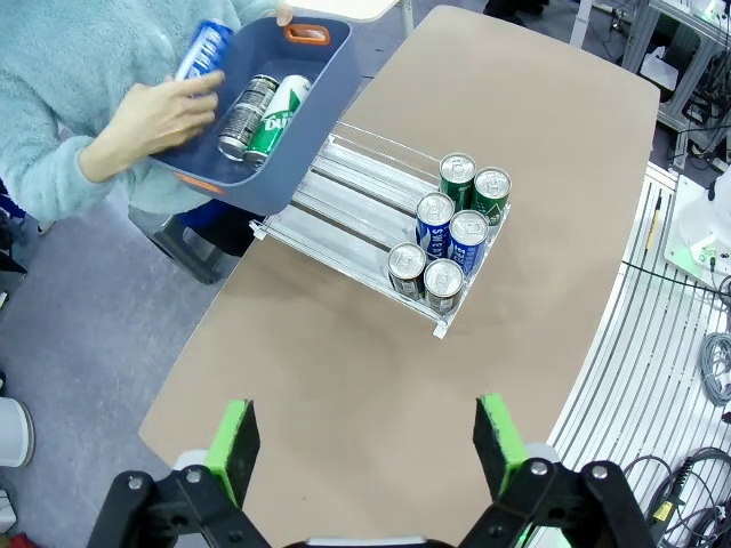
Quick one: the dispenser near <344, 206> or the dark can near <243, 120>, which is farther out from the camera?
(A) the dark can
(B) the dispenser
B
Quick one: the spot at <591, 356> or the spot at <43, 70>, which is farther out from the camera?
(A) the spot at <43, 70>
(B) the spot at <591, 356>
B
Quick one: the spot at <71, 486> or the spot at <46, 209>, which is farther out from the camera?
(A) the spot at <46, 209>
(B) the spot at <71, 486>
B
Quick one: the spot at <689, 478> or the spot at <661, 159>, which is farther out from the camera?
(A) the spot at <689, 478>
(B) the spot at <661, 159>
B
Give the depth of the spot at <227, 50> relative to the camera.
(A) 49 cm
(B) 107 cm
(C) 233 cm
(D) 509 cm
A
